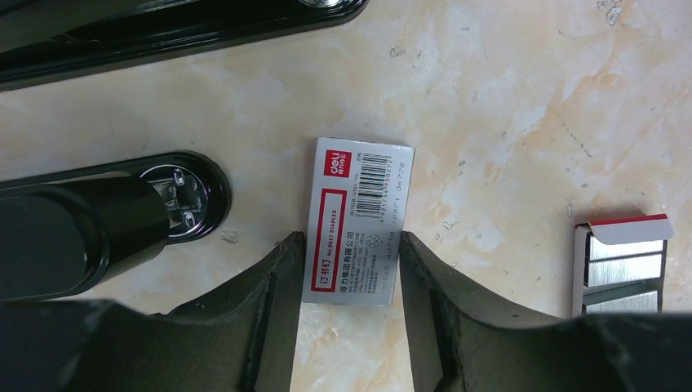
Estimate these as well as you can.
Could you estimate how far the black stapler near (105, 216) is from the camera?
The camera is 8.1 centimeters from the black stapler near (105, 216).
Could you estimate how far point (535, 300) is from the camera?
The camera is 17.0 centimeters from point (535, 300).
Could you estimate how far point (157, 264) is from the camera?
The camera is 15.0 centimeters from point (157, 264).
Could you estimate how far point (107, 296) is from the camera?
The camera is 15.1 centimeters from point (107, 296).
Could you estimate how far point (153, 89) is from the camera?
The camera is 13.8 centimeters from point (153, 89).
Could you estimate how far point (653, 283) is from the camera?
The camera is 16.4 centimeters from point (653, 283).
